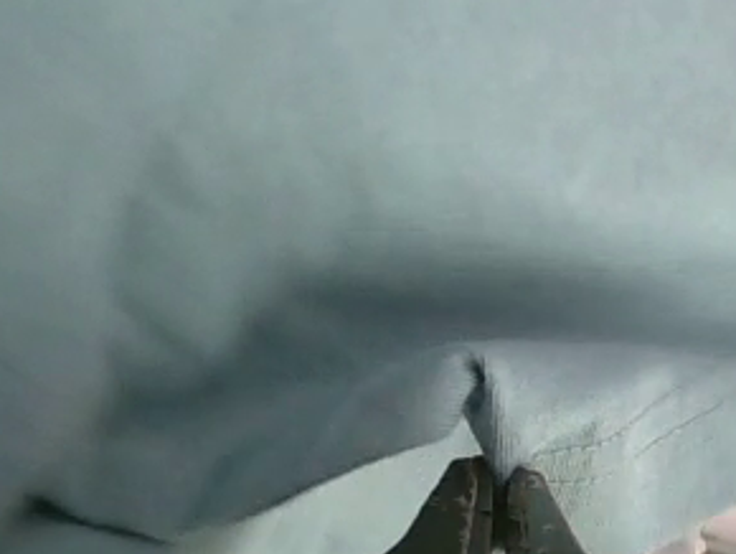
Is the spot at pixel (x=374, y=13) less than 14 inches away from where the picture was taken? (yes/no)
yes
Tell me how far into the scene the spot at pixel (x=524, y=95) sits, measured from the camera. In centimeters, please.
16.9 centimeters
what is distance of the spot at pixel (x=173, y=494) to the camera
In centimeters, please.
14.2 centimeters
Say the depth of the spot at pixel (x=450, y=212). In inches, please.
6.3 inches
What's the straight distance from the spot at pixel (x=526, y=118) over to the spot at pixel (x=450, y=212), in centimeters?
2.4 centimeters
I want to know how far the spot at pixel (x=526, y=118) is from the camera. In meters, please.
0.169 meters
